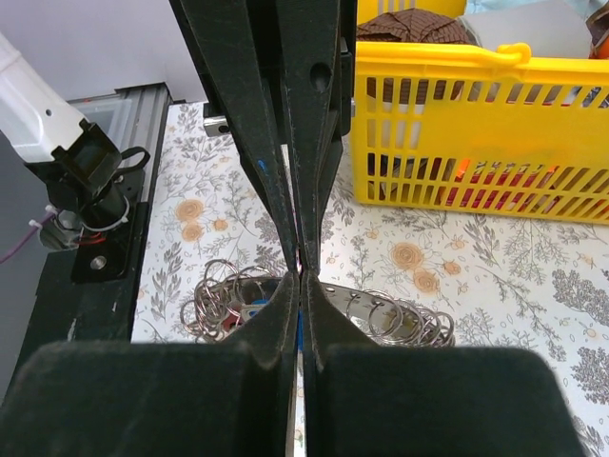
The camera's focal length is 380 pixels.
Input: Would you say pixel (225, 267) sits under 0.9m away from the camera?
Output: Yes
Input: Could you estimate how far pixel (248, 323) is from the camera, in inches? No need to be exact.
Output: 4in
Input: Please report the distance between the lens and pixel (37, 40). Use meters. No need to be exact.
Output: 0.62m
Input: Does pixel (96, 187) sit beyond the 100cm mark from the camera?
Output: No
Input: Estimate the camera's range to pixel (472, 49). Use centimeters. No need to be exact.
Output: 29cm
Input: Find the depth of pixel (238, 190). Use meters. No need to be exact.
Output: 0.55m
